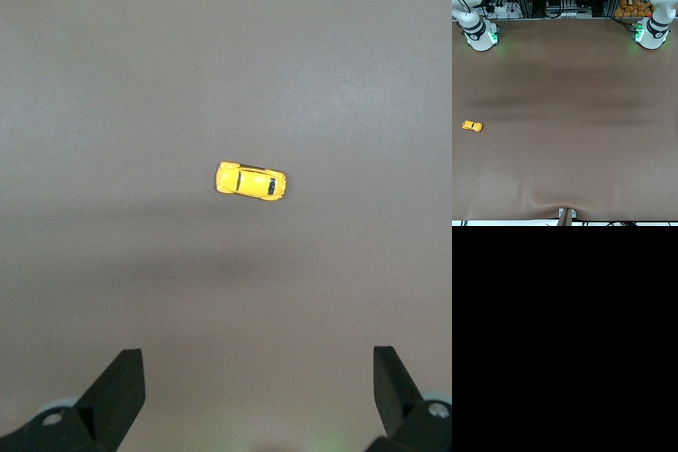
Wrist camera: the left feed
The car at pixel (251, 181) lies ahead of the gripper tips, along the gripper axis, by 16.4 inches.
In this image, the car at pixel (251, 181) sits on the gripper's left.
